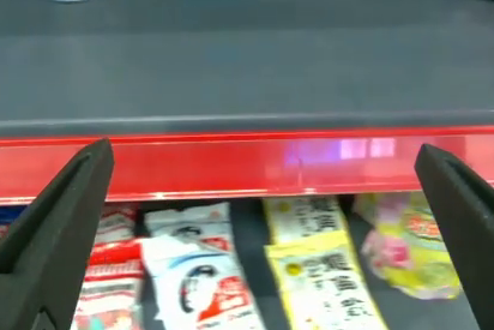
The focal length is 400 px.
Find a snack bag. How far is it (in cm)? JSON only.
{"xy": [332, 315], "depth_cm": 54.5}
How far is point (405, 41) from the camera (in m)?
0.303
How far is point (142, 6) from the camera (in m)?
0.346
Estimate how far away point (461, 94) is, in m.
0.249
